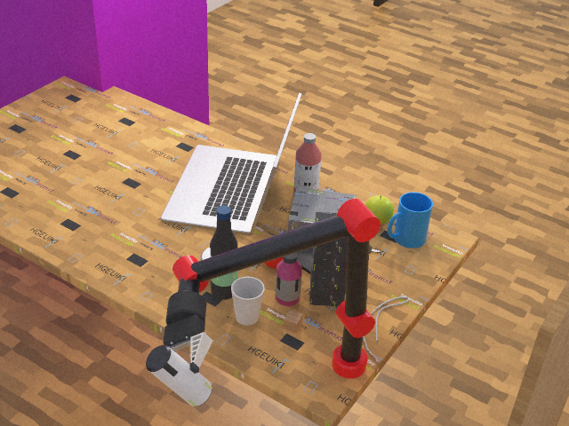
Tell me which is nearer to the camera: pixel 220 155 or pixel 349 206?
pixel 349 206

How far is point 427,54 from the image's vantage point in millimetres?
4628

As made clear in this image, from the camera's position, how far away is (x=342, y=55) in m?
4.578

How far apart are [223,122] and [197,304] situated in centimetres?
251.9

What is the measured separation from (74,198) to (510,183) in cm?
221.6

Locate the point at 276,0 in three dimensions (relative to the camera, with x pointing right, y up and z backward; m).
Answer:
(-0.053, 1.340, -5.132)

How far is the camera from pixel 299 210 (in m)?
2.001

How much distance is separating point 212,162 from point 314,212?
37.0cm

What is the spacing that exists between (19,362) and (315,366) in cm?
143.2

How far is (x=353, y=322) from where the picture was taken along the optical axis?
1556mm

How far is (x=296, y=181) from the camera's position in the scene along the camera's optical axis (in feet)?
6.940

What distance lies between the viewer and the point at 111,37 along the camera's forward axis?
245.3 cm

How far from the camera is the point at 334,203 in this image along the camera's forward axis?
6.658 feet

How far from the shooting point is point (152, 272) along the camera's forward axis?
1880 millimetres

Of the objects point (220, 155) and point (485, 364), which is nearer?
point (220, 155)

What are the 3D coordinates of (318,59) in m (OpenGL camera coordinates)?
(0.190, 0.857, -4.532)

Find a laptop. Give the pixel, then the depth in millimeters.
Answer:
[223, 185], 2132 millimeters

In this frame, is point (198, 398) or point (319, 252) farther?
point (319, 252)

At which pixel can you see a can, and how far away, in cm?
(179,375), 141.1 cm
